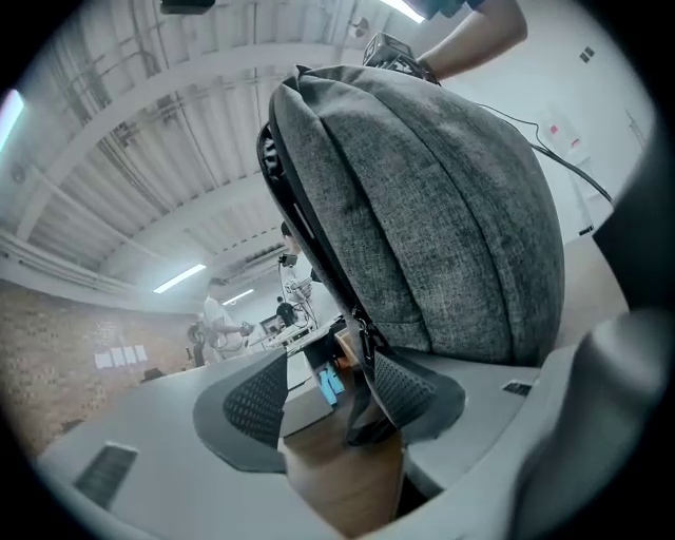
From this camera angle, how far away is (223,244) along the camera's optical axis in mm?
2949

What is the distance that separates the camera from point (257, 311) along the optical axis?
178.96 inches

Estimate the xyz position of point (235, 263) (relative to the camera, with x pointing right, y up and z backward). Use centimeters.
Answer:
(-257.9, 8.0, -366.7)

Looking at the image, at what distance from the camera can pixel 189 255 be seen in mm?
2543

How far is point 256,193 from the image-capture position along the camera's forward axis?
6.564 ft

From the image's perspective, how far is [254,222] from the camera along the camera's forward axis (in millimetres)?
2958

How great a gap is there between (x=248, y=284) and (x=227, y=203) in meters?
3.329

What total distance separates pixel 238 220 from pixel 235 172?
3.594ft

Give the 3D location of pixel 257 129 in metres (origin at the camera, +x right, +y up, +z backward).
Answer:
(-0.930, 1.621, -1.414)

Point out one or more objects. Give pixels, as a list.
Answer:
- bag (432, 201)

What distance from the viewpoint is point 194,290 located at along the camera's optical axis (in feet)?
10.716

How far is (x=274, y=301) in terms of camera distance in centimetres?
482.5

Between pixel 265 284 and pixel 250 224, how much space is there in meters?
2.360

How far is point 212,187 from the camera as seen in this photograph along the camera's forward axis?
174.1 cm

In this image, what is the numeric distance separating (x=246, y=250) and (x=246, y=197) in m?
1.690
